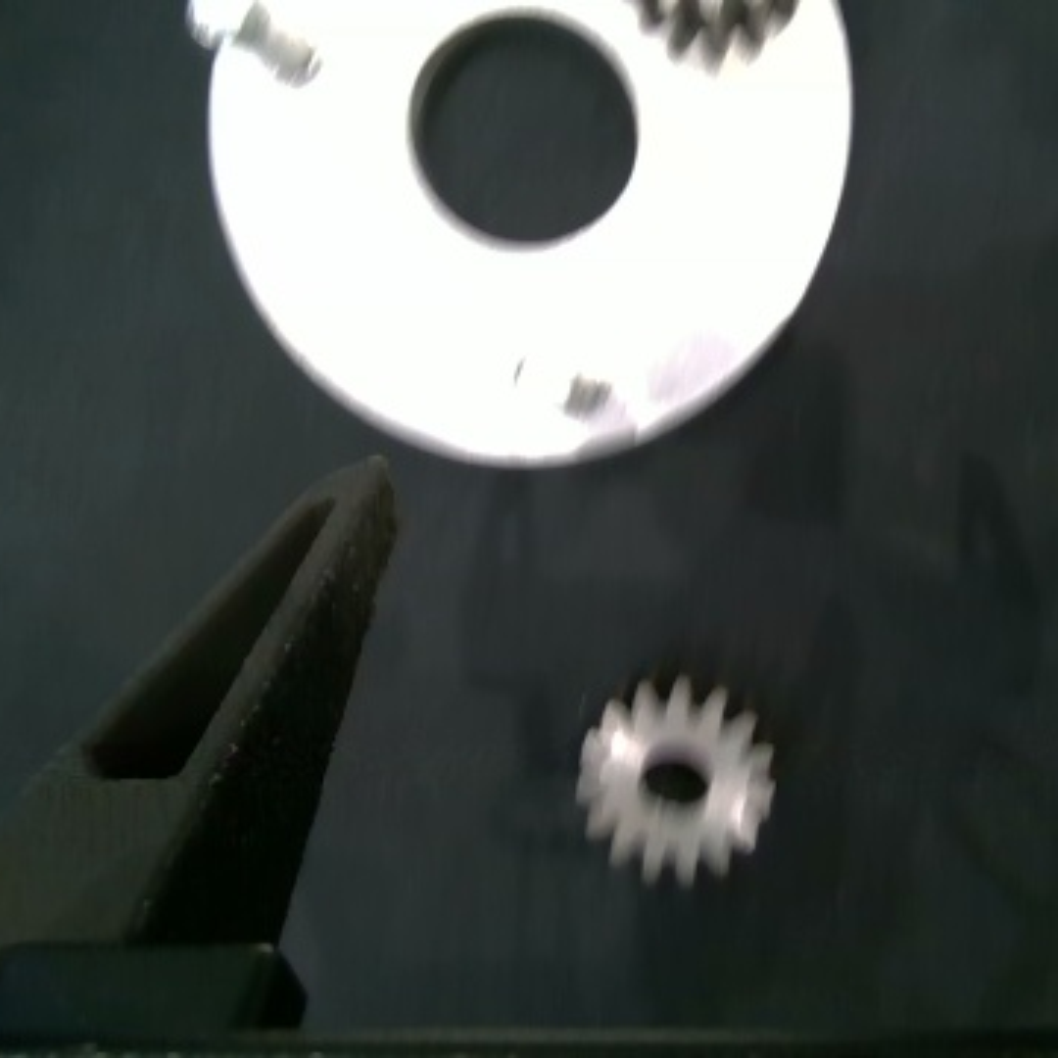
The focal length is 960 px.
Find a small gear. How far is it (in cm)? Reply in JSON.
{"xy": [650, 736], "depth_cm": 20.9}
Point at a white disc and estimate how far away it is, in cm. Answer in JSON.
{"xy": [521, 351], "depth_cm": 20.6}
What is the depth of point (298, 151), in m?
0.202
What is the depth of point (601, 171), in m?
0.206
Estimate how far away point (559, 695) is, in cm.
22.7
